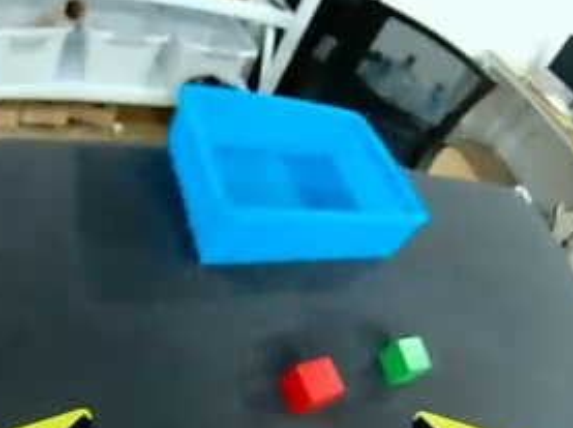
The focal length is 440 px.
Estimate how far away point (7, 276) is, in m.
0.279
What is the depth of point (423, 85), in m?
1.096
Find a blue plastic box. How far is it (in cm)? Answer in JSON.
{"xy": [286, 180], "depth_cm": 47.2}
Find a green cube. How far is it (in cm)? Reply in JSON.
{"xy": [406, 360], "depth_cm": 34.5}
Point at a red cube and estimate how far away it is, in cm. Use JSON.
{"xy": [309, 383], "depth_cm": 29.6}
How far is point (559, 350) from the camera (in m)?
0.512
